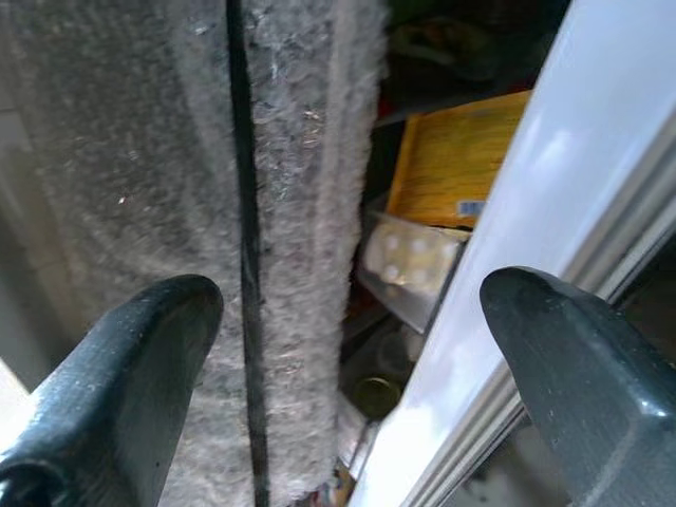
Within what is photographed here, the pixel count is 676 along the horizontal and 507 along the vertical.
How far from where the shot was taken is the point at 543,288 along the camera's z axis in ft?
0.261

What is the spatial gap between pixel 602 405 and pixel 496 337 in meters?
0.035

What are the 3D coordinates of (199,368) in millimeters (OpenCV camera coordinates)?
(-31, 26, 93)

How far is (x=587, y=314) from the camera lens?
69 mm

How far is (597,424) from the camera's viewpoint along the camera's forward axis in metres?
0.064

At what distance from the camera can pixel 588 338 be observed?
6.6cm

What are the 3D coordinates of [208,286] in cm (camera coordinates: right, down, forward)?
(-3.0, 0.9, 9.7)

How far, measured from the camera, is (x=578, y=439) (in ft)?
0.224

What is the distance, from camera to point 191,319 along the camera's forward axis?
0.281 ft

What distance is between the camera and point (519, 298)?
8.8 cm

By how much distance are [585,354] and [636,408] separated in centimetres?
1.0

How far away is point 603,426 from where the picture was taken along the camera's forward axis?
6.2 cm

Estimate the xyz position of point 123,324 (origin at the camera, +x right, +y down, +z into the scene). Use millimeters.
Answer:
(-34, 12, 67)

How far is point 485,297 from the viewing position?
0.103 metres
